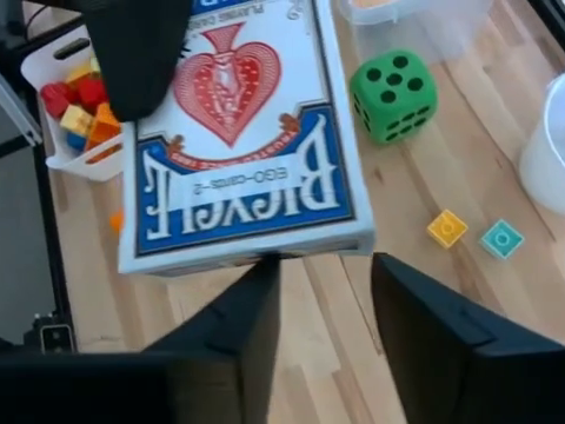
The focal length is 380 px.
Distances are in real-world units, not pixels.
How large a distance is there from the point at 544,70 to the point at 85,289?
0.662m

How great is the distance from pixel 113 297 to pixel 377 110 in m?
0.408

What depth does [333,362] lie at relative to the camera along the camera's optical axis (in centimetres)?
43.5

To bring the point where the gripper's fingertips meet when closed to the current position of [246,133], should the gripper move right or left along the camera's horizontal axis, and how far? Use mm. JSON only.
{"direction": "left", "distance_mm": 24}

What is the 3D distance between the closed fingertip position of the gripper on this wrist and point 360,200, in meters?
0.029

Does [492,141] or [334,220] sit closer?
[334,220]

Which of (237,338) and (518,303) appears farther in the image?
(518,303)

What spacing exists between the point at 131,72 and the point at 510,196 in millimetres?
454

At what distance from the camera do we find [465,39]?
0.465 m

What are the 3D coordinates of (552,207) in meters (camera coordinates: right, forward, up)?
(0.304, 0.418, 0.005)

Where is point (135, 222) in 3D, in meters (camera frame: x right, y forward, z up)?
(-0.038, 0.100, -0.003)

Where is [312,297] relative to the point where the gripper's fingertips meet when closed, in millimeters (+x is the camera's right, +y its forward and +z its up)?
(22, 350, -84)

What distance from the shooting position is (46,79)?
584 millimetres

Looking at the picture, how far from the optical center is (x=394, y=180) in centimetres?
47.3

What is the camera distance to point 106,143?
487 millimetres

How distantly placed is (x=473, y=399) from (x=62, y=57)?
684 millimetres

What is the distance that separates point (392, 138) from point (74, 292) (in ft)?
1.529

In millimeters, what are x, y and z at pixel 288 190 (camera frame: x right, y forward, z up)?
(2, 92, 5)

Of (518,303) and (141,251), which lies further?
(518,303)

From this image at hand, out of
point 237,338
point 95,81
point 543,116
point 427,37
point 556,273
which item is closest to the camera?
point 237,338

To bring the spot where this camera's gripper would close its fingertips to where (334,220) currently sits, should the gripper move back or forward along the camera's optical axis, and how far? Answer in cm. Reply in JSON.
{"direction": "back", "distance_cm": 2.1}

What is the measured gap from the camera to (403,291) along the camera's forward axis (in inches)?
3.17

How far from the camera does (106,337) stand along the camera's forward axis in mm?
502

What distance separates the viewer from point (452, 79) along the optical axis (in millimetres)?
490

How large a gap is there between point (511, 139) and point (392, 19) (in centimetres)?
20.4

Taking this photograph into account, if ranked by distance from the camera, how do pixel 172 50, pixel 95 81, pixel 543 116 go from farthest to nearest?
pixel 95 81 > pixel 543 116 > pixel 172 50

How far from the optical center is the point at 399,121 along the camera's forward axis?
0.434m
